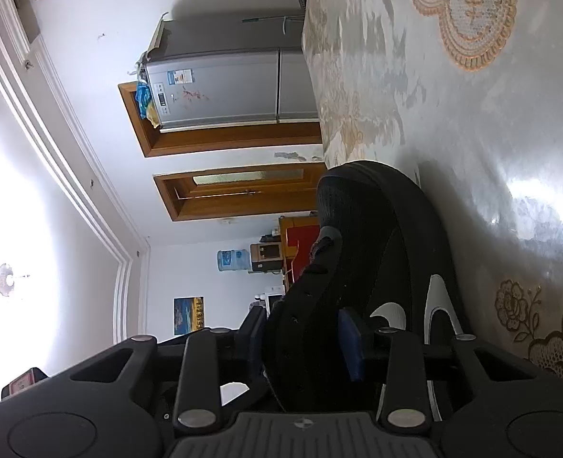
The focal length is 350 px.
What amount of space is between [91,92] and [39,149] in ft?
2.095

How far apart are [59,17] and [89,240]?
222.1 centimetres

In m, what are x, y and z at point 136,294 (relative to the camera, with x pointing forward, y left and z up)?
(4.127, 1.803, -0.800)

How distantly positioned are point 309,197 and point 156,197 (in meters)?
1.845

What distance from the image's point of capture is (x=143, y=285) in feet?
14.048

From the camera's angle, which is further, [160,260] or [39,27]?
[160,260]

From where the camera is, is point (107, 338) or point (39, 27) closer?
point (39, 27)

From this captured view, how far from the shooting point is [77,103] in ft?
8.525

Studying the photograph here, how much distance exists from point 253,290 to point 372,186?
4.120m

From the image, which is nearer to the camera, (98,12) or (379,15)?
(379,15)

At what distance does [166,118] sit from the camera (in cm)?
215.4

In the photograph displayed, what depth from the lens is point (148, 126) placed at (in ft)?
10.081

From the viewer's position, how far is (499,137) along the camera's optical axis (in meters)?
0.153

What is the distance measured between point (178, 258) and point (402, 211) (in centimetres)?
451.1

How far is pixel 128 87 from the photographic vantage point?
2.575 meters

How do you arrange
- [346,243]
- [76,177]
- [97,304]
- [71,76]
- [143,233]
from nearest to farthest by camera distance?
1. [346,243]
2. [71,76]
3. [76,177]
4. [97,304]
5. [143,233]

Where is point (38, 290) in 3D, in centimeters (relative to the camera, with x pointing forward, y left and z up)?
(237.4, 197.1, -49.2)

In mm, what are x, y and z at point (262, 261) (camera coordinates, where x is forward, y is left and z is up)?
(4229, 230, -384)

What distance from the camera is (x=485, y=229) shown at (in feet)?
0.572

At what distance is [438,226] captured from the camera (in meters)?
0.218

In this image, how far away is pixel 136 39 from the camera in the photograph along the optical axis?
2216 millimetres

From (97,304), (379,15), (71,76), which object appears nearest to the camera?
(379,15)

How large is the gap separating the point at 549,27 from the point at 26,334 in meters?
3.014
